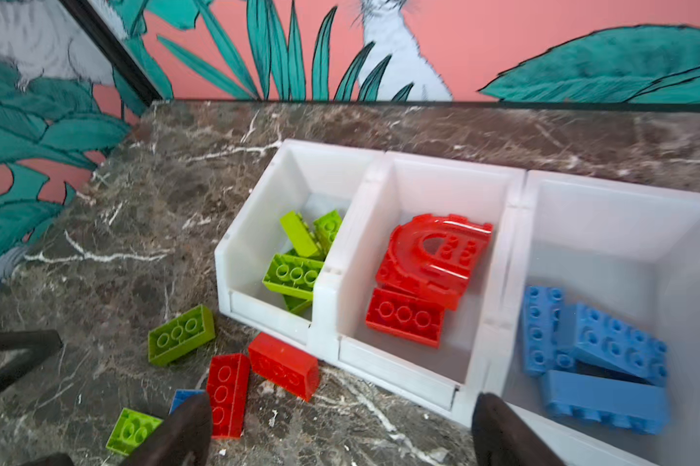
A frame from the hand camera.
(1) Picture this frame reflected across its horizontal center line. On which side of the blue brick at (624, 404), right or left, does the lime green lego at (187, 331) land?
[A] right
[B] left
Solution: [B] left
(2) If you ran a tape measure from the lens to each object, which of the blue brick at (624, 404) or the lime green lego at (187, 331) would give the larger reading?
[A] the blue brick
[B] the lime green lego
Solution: [B] the lime green lego
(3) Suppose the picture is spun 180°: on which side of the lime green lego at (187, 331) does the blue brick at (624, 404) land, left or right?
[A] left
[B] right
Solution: [A] left
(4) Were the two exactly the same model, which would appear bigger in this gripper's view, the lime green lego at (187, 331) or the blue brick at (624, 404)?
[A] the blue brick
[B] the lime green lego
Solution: [A] the blue brick
